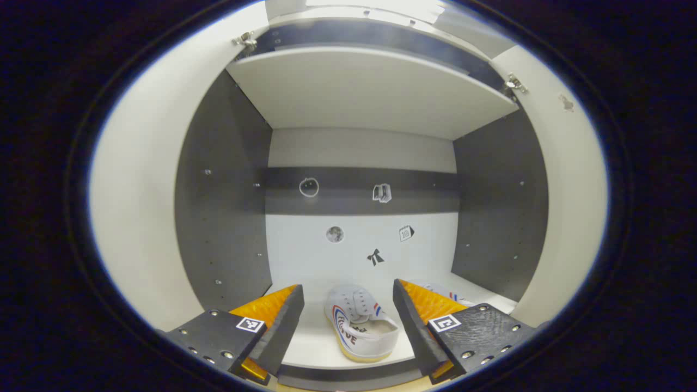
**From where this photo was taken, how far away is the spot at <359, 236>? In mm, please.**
422mm

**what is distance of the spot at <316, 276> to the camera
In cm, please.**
41.6cm

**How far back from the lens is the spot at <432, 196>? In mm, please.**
435mm

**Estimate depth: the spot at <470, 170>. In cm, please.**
37.4cm

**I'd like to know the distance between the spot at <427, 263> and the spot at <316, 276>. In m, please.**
0.319m

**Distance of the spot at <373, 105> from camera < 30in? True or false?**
True

